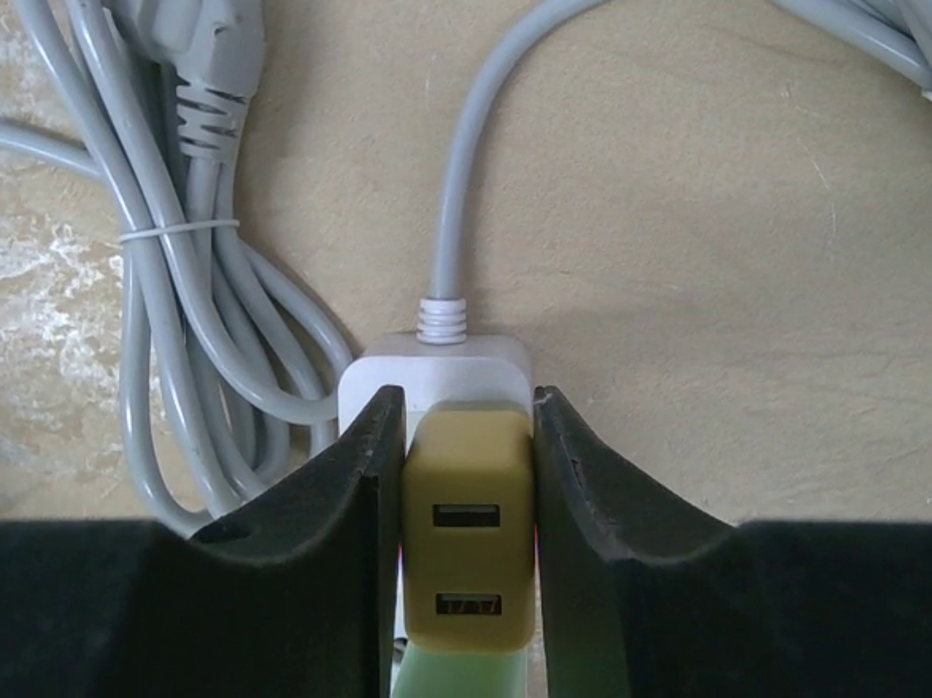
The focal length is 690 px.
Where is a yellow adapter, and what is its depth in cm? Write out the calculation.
Location: (467, 479)
Edge pixels: (468, 406), (468, 651)
Size in the image = 651 − 406 = 245 px
True size ≈ 4.4 cm
Depth = focal length × true size ÷ size in the image = 690 × 4.4 ÷ 245 = 12.4 cm
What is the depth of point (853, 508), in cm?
20.0
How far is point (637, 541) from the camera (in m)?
0.070
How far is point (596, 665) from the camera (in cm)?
6.3
